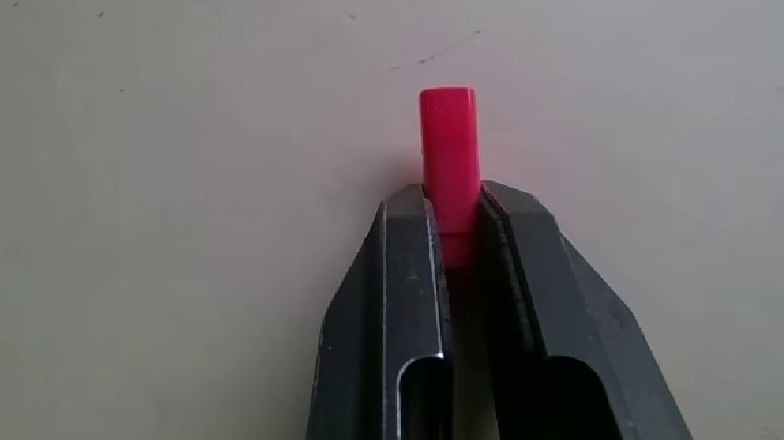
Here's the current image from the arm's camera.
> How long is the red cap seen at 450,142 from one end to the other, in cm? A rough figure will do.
I'd say 3 cm.
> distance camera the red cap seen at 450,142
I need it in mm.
That's 92 mm.
